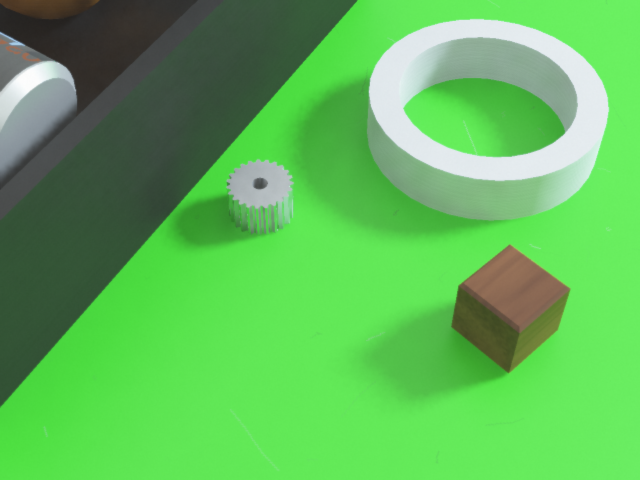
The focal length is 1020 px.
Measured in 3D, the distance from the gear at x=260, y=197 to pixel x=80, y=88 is 11.9 centimeters.
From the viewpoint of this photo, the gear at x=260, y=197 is 40.6 centimeters away.
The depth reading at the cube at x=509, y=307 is 35.7 centimeters.
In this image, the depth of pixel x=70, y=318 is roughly 38.4 centimeters.
